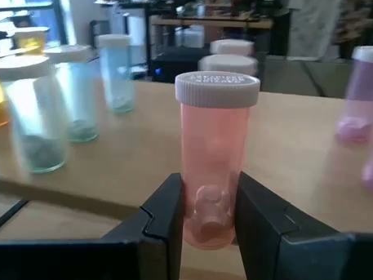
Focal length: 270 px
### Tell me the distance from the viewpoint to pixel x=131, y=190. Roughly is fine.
From the viewpoint of this photo, pixel x=131, y=190 is 6 inches away.

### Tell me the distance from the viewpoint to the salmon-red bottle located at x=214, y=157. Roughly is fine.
From the viewpoint of this photo, the salmon-red bottle located at x=214, y=157 is 3 inches away.

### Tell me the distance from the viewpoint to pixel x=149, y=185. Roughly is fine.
From the viewpoint of this photo, pixel x=149, y=185 is 6 inches away.

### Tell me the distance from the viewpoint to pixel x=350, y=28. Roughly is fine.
From the viewpoint of this photo, pixel x=350, y=28 is 174 inches away.

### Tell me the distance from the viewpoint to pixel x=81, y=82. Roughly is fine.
From the viewpoint of this photo, pixel x=81, y=82 is 7 inches away.

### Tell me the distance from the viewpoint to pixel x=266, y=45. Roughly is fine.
From the viewpoint of this photo, pixel x=266, y=45 is 111 inches away.

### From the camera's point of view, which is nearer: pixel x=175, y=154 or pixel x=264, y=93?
Between pixel x=175, y=154 and pixel x=264, y=93, the lens is nearest to pixel x=175, y=154.

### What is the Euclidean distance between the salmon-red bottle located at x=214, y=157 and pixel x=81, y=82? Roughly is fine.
A straight line from the salmon-red bottle located at x=214, y=157 to pixel x=81, y=82 would be 5 inches long.

